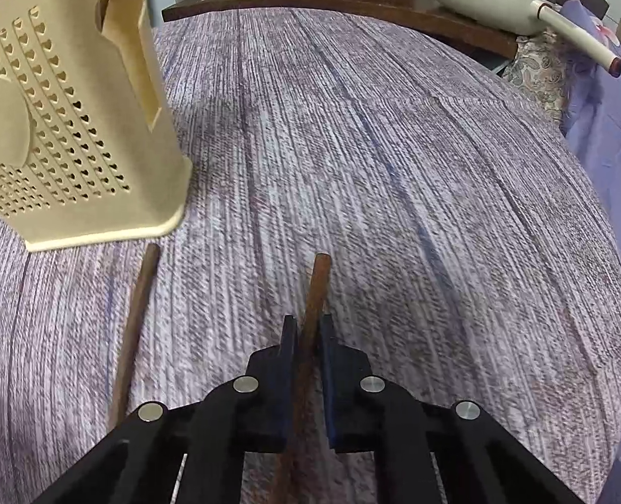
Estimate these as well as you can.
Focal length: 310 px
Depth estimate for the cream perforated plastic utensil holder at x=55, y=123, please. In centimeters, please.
It's roughly 8.2 cm from the lens.

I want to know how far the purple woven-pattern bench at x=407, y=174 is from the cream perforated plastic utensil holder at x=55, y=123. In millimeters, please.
Approximately 182 mm.

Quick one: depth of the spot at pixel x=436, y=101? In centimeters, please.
It's 22.0 cm away.

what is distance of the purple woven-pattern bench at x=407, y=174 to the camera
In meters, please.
0.174 m or so.

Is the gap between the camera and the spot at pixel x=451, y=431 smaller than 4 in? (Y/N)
Y

